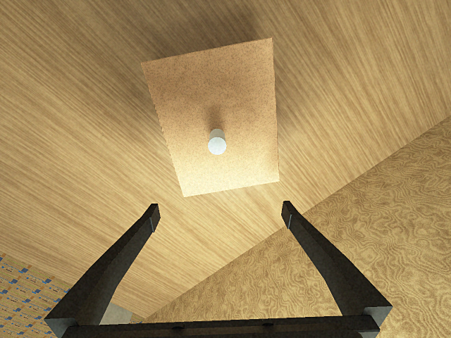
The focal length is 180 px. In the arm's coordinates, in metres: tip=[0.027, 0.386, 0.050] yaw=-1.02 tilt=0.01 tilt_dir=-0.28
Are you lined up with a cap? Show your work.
Cap: at (217, 141)
Spot straight below the gripper: (220, 181)
Offset right in the image ≈ -0.002 m
Offset up in the image ≈ 0.054 m
Image right, in the arm's axes = (cos(yaw), sin(yaw)) = (cos(-1.02), sin(-1.02)) = (0.523, -0.852)
Image up, in the arm's axes = (-sin(yaw), cos(yaw)) = (0.852, 0.523)
Move = offset right · image right + offset up · image up = -0.002 · (0.523, -0.852) + 0.054 · (0.852, 0.523) = (0.045, 0.030) m
Goal = tip + move = (0.027, 0.386) + (0.045, 0.030) = (0.072, 0.416) m
Length of the move = √(0.045² + 0.030²) = 0.054 m
Lined up (within 0.02 m)? 0.054 ≥ 0.02, so no
